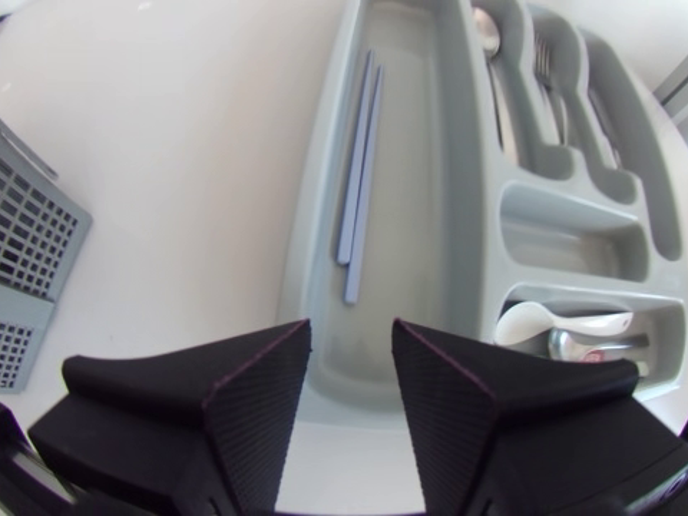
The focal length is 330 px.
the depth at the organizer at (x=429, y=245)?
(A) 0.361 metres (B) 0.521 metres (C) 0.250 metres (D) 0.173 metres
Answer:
D
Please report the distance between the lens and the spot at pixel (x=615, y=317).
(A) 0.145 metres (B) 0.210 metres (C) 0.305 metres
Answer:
A
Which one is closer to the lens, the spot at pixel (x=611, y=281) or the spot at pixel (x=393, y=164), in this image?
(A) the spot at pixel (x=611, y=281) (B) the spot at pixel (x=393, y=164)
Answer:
A
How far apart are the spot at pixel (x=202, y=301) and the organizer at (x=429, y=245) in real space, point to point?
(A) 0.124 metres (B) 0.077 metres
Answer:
A
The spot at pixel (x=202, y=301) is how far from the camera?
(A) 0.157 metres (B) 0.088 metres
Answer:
A
